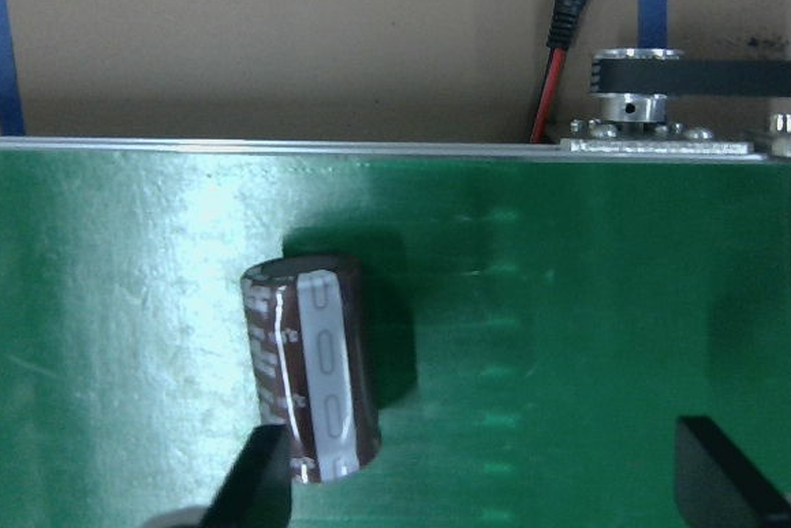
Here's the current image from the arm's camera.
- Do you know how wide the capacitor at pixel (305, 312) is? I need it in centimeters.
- 2.9 cm.
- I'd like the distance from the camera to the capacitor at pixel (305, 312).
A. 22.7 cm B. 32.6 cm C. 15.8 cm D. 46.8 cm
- C. 15.8 cm
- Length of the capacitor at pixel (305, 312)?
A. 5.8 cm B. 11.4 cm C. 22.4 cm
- A. 5.8 cm
